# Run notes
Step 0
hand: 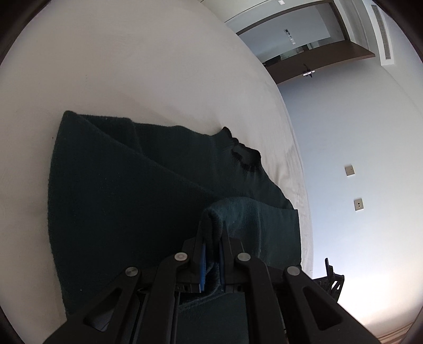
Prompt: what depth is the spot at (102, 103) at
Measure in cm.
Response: 12 cm.

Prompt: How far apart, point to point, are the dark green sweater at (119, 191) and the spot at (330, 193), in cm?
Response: 158 cm.

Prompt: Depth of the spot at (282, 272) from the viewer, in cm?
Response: 7 cm.

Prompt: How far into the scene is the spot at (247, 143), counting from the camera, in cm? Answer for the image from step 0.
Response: 34 cm.

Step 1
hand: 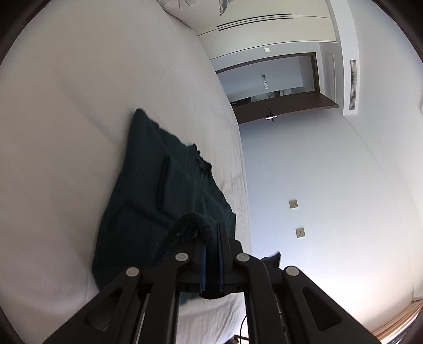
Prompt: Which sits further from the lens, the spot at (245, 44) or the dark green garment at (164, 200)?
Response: The spot at (245, 44).

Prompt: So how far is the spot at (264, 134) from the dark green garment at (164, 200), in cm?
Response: 224 cm.

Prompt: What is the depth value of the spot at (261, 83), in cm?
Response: 306 cm.

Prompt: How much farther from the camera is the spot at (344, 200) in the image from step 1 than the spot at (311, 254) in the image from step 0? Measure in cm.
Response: 76 cm.

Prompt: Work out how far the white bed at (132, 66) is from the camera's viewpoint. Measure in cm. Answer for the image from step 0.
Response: 15 cm.

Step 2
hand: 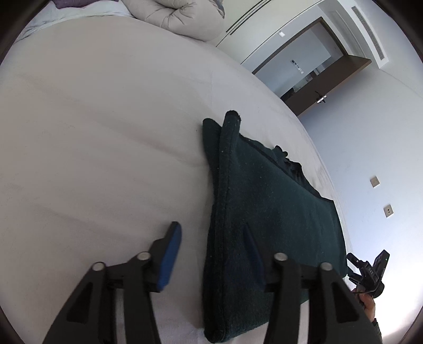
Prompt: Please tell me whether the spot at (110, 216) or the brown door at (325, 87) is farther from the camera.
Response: The brown door at (325, 87).

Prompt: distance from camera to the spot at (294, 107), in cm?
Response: 202 cm.

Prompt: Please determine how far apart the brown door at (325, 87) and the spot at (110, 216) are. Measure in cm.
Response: 257 cm.

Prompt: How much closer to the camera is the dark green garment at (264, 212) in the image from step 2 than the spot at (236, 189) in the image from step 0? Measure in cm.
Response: 7 cm.

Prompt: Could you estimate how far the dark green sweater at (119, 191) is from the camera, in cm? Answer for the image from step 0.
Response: 12 cm.

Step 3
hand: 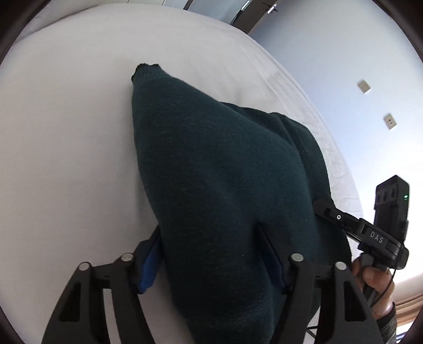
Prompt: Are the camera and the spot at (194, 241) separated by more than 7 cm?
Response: Yes.

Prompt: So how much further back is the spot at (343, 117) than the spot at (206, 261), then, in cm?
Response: 77 cm.

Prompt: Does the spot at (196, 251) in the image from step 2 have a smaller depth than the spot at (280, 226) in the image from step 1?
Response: Yes.

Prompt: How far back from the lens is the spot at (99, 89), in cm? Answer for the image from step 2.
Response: 13 cm.

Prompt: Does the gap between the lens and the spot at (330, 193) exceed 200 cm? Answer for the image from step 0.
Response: No.

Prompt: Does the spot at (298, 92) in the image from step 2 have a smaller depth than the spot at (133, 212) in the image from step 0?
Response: No.

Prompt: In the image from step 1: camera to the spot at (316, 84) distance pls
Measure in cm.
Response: 213 cm.

